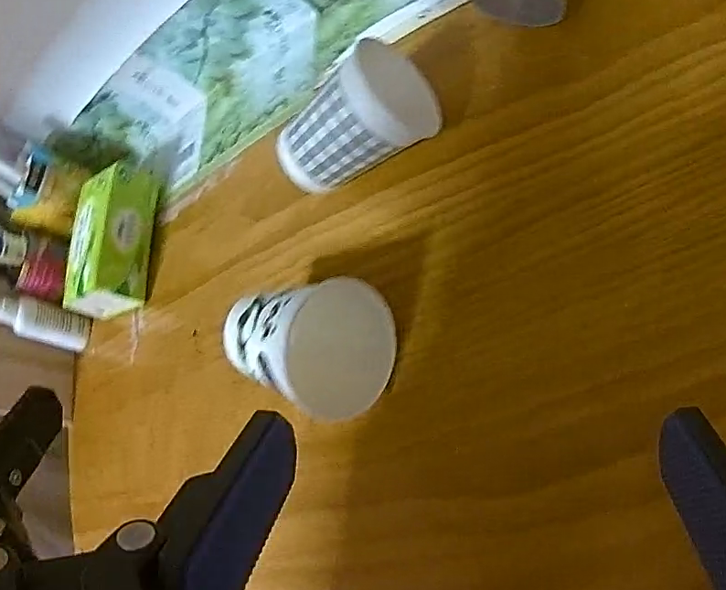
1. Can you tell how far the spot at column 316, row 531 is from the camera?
322 mm
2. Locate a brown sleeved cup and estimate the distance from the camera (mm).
brown sleeved cup not found
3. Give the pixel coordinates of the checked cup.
column 357, row 127
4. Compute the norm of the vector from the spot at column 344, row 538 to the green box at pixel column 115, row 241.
343 mm
